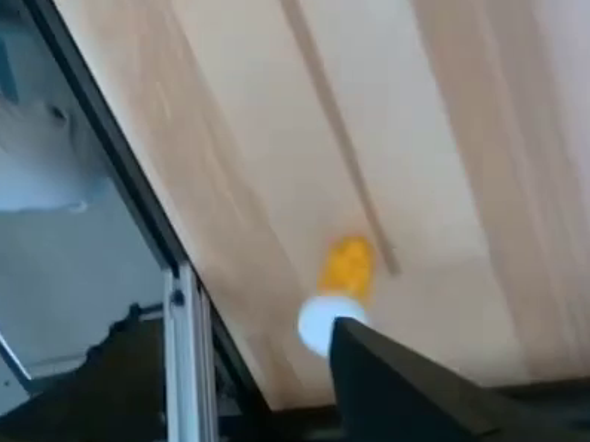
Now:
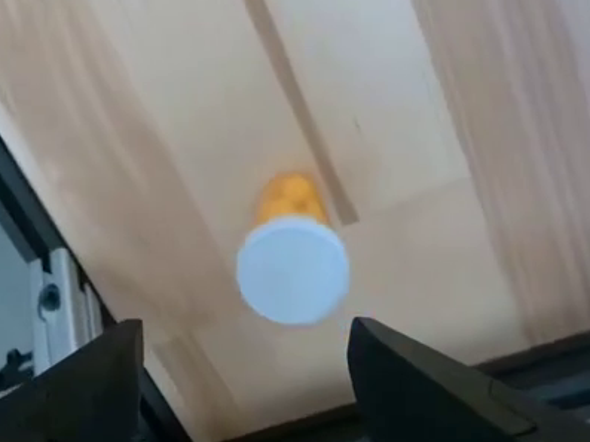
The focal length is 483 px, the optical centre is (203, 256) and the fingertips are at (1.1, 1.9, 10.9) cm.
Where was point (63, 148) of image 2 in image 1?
[195, 201]
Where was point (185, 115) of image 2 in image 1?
[280, 187]
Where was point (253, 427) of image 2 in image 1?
[314, 403]
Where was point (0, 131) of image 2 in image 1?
[140, 163]
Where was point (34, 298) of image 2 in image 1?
[167, 296]
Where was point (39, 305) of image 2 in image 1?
[170, 302]
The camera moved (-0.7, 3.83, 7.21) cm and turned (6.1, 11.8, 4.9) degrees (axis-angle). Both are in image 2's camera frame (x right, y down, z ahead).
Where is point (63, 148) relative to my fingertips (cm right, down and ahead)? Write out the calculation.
Same point in image 1: (195, 201)
Lens distortion: small
Corrected for the turn = (195, 201) rotated by (-6.1, -11.8, -4.9) degrees = (92, 257)
Parallax in y = 257 - 148 = 109 px
Pixels from centre = 257 - 256 = 1 px
Depth = (focal length * move down - pixels from centre * move ahead) / parallax = (483 * 3.83 - 1 * 7.21) / 109 = (1849.89 - 7.21) / 109 = 1842.68 / 109 = 16.9 cm
Right of the camera = (x - centre x) * depth / focal length = (63 - 203) * 16.9 / 483 = -4.9 cm
Down from the camera = (y - centre y) * depth / focal length = (148 - 256) * 16.9 / 483 = -3.8 cm
From the fingertips = (right, down, depth) - fingertips = (-4.9, -3.8, 16.9) - (1.1, 1.9, 10.9) = (-6.0, -5.7, 6.0) cm
Between the fingers? no
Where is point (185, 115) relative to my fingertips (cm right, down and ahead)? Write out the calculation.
Same point in image 1: (280, 187)
Lens distortion: small
Corrected for the turn = (280, 187) rotated by (-6.1, -11.8, -4.9) degrees = (176, 237)
Parallax in y = 237 - 115 = 122 px
Pixels from centre = 237 - 256 = -19 px
Depth = (focal length * move down - pixels from centre * move ahead) / parallax = (483 * 3.83 - (-19) * 7.21) / 122 = (1849.89 - (-136.99)) / 122 = 1986.88 / 122 = 16.3 cm
Right of the camera = (x - centre x) * depth / focal length = (185 - 203) * 16.3 / 483 = -0.6 cm
Down from the camera = (y - centre y) * depth / focal length = (115 - 256) * 16.3 / 483 = -4.8 cm
From the fingertips = (right, down, depth) - fingertips = (-0.6, -4.8, 16.3) - (1.1, 1.9, 10.9) = (-1.7, -6.7, 5.4) cm
Between the fingers? no
